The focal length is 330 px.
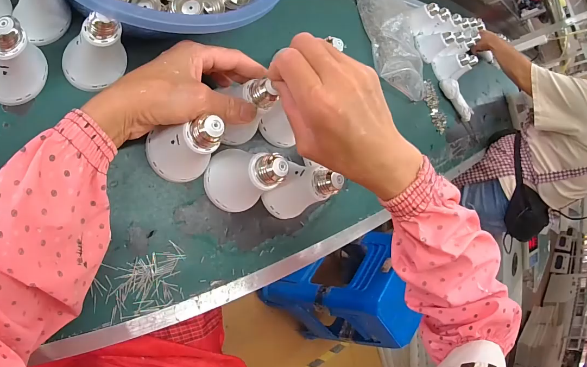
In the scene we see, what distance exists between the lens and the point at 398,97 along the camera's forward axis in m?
0.566

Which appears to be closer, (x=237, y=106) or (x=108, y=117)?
(x=108, y=117)

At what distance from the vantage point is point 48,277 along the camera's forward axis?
0.169m

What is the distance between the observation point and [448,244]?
26.0 centimetres

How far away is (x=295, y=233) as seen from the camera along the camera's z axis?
0.390m

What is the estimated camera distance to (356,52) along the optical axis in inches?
20.55

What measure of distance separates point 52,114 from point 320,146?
0.240 meters

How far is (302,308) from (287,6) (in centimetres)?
95.0

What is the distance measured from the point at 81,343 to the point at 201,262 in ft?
0.472

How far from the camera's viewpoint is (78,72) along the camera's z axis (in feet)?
0.792

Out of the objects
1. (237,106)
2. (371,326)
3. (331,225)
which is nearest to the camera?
(237,106)

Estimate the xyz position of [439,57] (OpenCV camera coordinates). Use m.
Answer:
(0.361, -0.283, 0.696)

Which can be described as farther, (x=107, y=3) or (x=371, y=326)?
(x=371, y=326)

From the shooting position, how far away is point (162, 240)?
0.293 m

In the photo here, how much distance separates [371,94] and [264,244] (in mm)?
201

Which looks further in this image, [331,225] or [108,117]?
[331,225]

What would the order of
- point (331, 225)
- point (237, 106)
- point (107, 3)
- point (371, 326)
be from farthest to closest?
point (371, 326) → point (331, 225) → point (237, 106) → point (107, 3)

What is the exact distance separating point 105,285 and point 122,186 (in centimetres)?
9.5

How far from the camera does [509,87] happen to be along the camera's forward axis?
114.9cm

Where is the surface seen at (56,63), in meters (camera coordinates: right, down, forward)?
(-0.219, -0.117, 0.242)

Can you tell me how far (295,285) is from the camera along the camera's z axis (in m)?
1.079

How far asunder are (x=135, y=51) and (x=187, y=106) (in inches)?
4.48

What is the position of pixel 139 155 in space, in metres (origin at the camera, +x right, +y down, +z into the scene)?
(-0.145, -0.027, 0.290)
